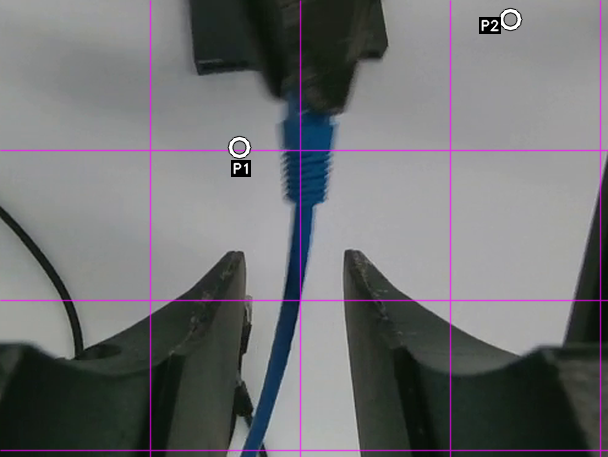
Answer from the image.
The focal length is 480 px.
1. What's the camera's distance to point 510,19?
around 42.2 centimeters
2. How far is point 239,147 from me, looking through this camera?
around 38.7 centimeters
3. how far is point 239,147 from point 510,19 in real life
around 27.1 centimeters
